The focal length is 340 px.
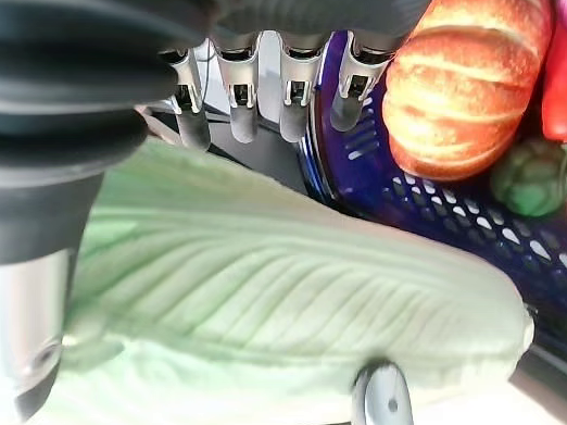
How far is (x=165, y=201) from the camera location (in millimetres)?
104

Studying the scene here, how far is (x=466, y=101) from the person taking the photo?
0.33 metres

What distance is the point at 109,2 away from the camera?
1.67 inches

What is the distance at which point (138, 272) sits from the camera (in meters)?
0.09

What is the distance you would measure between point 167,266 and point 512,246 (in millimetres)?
431

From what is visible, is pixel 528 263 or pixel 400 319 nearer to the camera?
pixel 400 319

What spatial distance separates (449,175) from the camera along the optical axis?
1.295 ft

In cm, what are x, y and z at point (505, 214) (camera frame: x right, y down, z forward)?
(26.7, 0.3, 42.8)

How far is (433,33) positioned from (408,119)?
8.0 centimetres

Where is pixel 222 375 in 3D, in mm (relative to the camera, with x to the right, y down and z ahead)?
(-19, 50, 103)

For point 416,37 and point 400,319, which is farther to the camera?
point 416,37

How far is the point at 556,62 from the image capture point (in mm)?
343

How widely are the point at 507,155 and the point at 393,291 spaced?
1.162 ft

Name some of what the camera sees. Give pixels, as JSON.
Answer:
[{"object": "orange pumpkin", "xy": [473, 61]}]

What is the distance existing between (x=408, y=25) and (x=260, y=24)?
0.141 feet

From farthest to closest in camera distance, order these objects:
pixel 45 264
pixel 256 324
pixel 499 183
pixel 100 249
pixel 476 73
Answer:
pixel 499 183
pixel 476 73
pixel 256 324
pixel 100 249
pixel 45 264

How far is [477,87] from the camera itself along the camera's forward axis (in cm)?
32.5

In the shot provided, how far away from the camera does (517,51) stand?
31.5 cm
